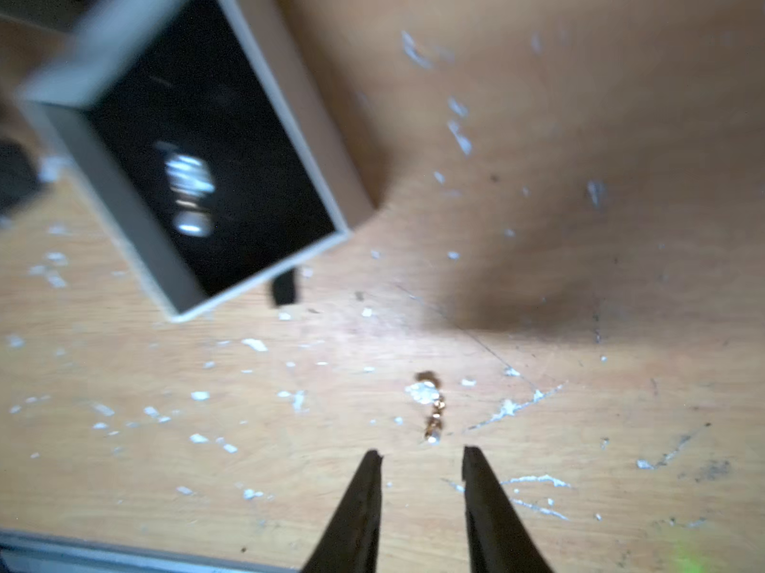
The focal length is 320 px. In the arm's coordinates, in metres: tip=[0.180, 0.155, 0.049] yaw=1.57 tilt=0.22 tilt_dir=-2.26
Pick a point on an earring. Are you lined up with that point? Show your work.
Earring: at (190, 180)
Spot straight below the gripper: (431, 374)
Offset right in the picture ~ -0.079 m
Offset up in the picture ~ 0.075 m
Picture right, in the arm's axes = (cos(yaw), sin(yaw)) = (cos(1.57), sin(1.57)) = (0.001, 1.000)
Picture up, in the arm's axes = (-sin(yaw), cos(yaw)) = (-1.000, 0.001)
Move = offset right * picture right + offset up * picture up = -0.079 * (0.001, 1.000) + 0.075 * (-1.000, 0.001) = (-0.075, -0.079) m
New position = tip + move = (0.180, 0.155) + (-0.075, -0.079) = (0.105, 0.076) m
Length of the move = sqrt((-0.075)**2 + (-0.079)**2) = 0.109 m
Lined up (within 0.02 m)? 0.109 >= 0.02, so no
